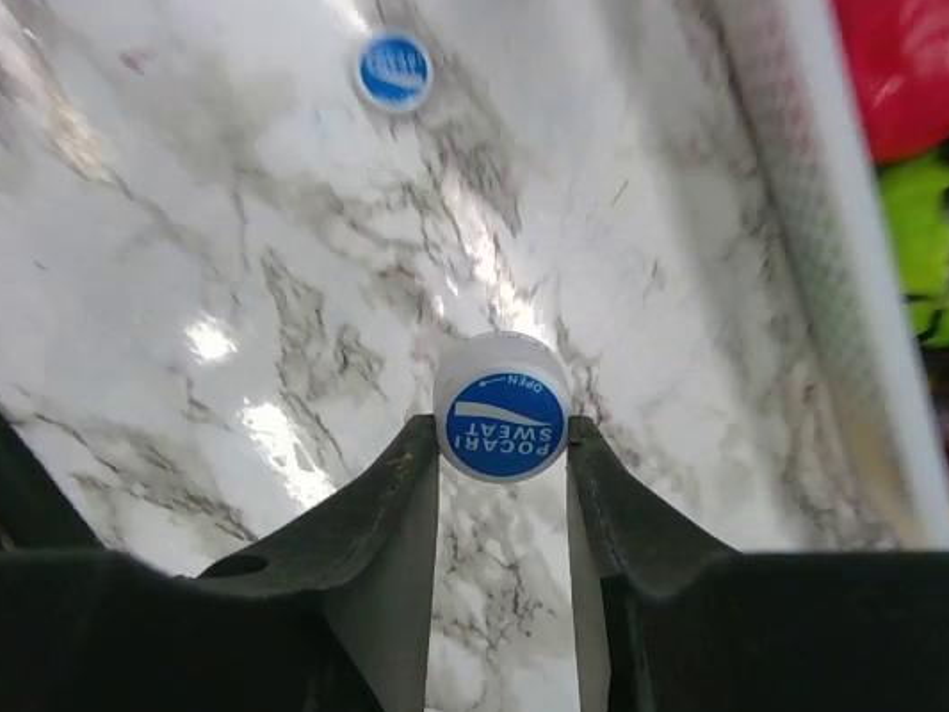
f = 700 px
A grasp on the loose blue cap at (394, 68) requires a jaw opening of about 2.7 cm.
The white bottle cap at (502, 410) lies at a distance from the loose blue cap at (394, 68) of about 16.9 cm.
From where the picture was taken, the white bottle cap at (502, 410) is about 14.0 cm away.
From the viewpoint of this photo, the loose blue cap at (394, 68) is 25.6 cm away.
